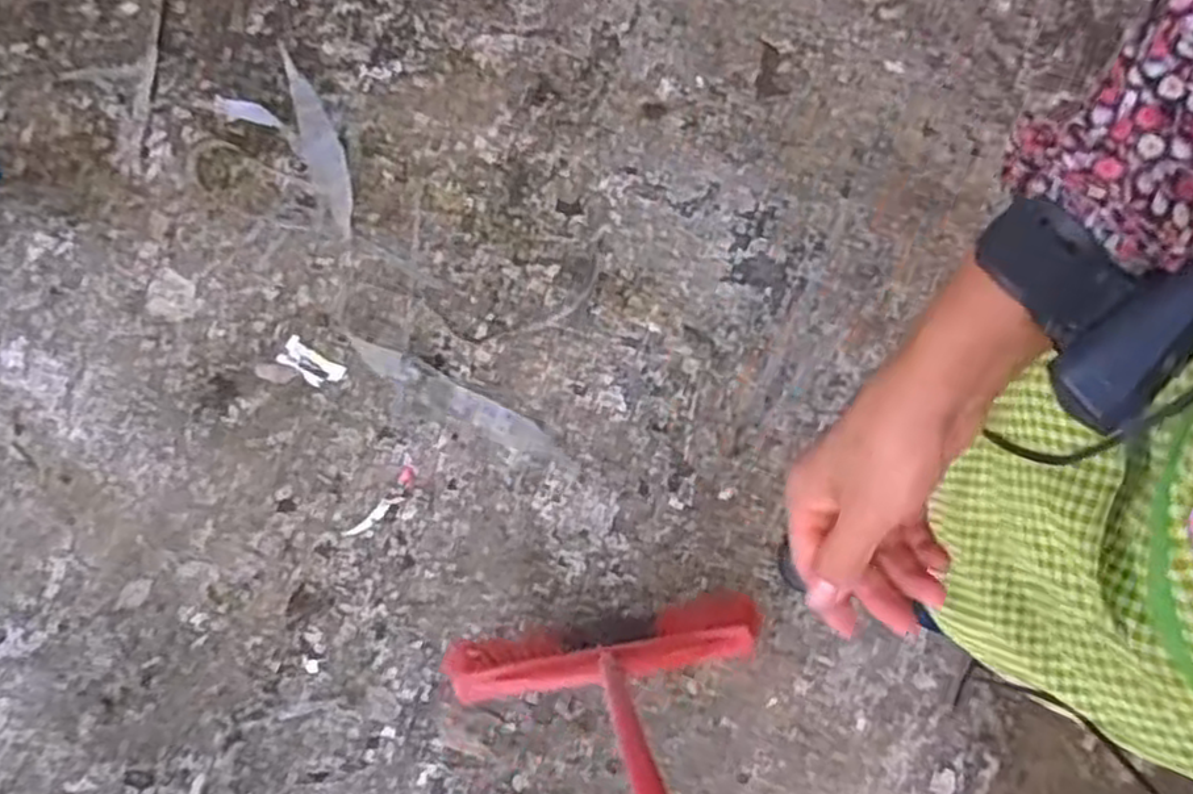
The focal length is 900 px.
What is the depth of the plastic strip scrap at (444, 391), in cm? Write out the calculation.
Endpoints: (348, 342), (567, 459)
Actual size ≈ 35.8 cm
Size in the image = √((567 − 348)² + (459 − 342)²) = 248 px
Depth = focal length × actual size ÷ size in the image = 900 × 35.8 ÷ 248 = 129.9 cm
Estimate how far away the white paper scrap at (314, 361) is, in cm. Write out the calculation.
Endpoints: (283, 344), (343, 381)
Actual size ≈ 10.3 cm
Size in the image = √((343 − 283)² + (381 − 344)²) = 70 px
Depth = focal length × actual size ÷ size in the image = 900 × 10.3 ÷ 70 = 132.4 cm
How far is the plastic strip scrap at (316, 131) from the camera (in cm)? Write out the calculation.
Endpoints: (279, 50), (352, 230)
Actual size ≈ 29.4 cm
Size in the image = √((352 − 279)² + (230 − 50)²) = 194 px
Depth = focal length × actual size ÷ size in the image = 900 × 29.4 ÷ 194 = 136.4 cm
